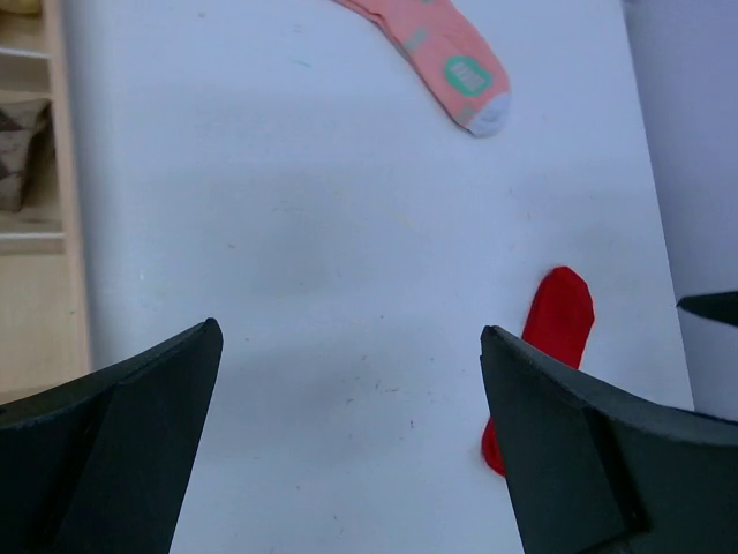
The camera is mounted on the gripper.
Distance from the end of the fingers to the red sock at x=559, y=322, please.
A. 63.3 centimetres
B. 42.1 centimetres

B

